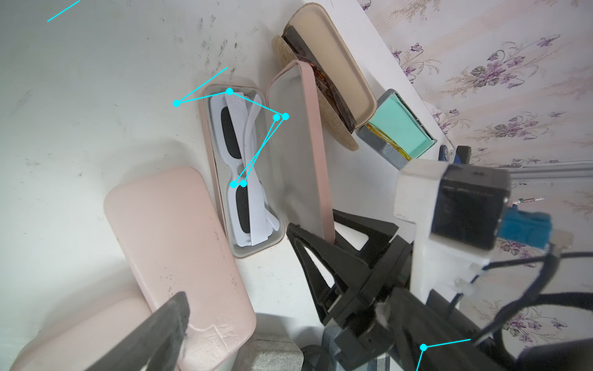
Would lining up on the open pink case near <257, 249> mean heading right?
No.
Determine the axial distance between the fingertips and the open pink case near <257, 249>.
11.0cm.
